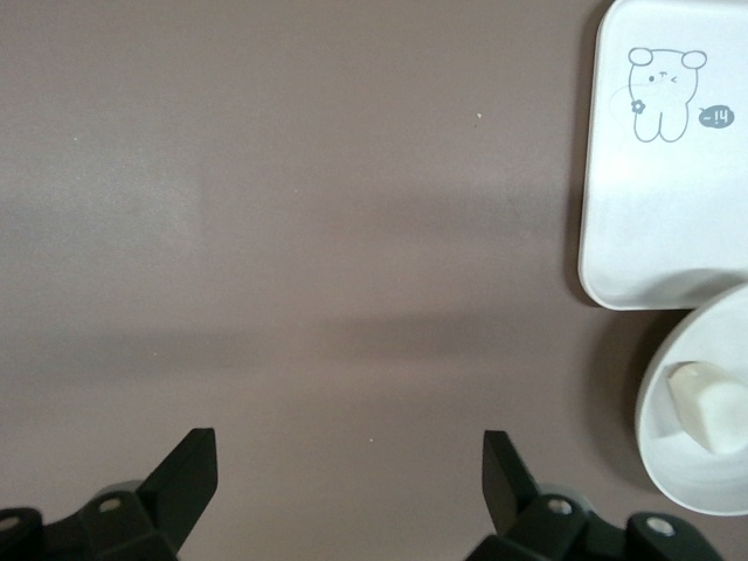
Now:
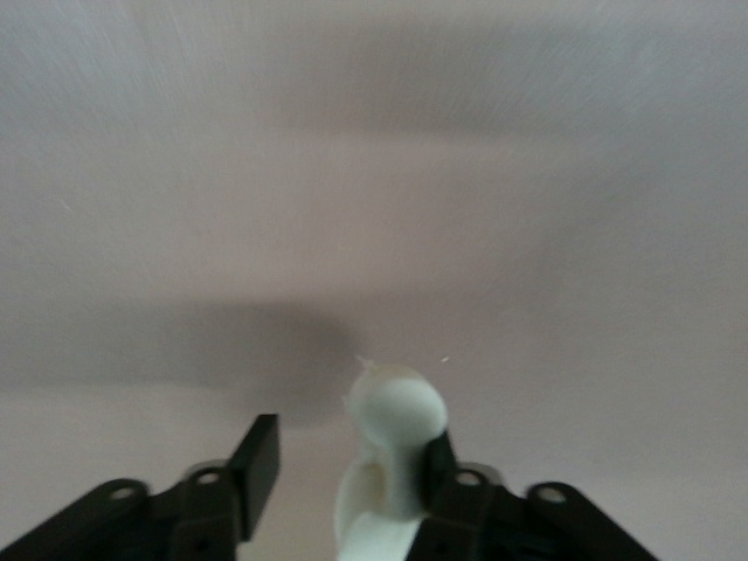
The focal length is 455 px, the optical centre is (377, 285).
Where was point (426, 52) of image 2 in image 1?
[343, 269]
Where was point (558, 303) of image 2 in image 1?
[437, 399]
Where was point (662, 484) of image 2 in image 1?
hidden
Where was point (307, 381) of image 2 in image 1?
[285, 456]
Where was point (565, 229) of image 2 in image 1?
[433, 354]
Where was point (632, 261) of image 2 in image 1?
[478, 371]
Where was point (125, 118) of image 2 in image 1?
[191, 306]
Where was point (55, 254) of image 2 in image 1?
[143, 378]
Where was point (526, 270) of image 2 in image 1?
[414, 379]
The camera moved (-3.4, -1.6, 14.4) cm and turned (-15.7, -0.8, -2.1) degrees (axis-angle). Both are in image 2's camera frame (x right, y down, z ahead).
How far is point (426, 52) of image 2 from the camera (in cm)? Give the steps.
In image 1: (343, 269)
Lens distortion: small
Without the rotation = (343, 269) rotated by (15.7, 0.8, 2.1) degrees = (351, 139)
Disparity in y = 139 - 52 = 87 px
Pixels from centre = 139 - 285 = -146 px
Depth = (focal length * move down - pixels from centre * move ahead) / disparity = (455 * (-1.6) - (-146) * 14.4) / 87 = (-728 - (-2102.4)) / 87 = 1374.4 / 87 = 15.8 cm
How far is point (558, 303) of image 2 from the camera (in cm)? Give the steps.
In image 1: (437, 399)
Lens distortion: small
Without the rotation = (437, 399) rotated by (15.7, 0.8, 2.1) degrees = (440, 274)
Disparity in x = 440 - 558 = -118 px
Pixels from centre = 440 - 377 = 63 px
Depth = (focal length * move right - pixels from centre * move ahead) / disparity = (455 * (-3.4) - 63 * 14.4) / (-118) = (-1547 - 907.2) / (-118) = -2454.2 / (-118) = 20.8 cm
